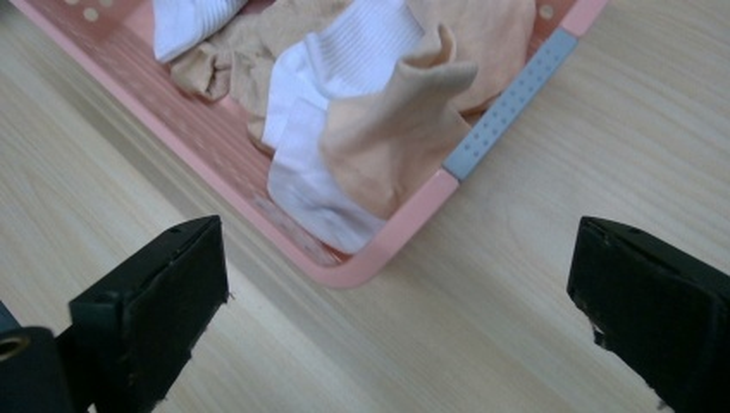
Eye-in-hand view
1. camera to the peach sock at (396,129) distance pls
Approx. 167 millimeters
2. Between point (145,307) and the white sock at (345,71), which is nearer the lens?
Point (145,307)
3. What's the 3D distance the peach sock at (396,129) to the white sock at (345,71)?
Approx. 83 millimeters
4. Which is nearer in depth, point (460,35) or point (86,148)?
Point (460,35)
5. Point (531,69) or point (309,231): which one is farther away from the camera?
Point (309,231)
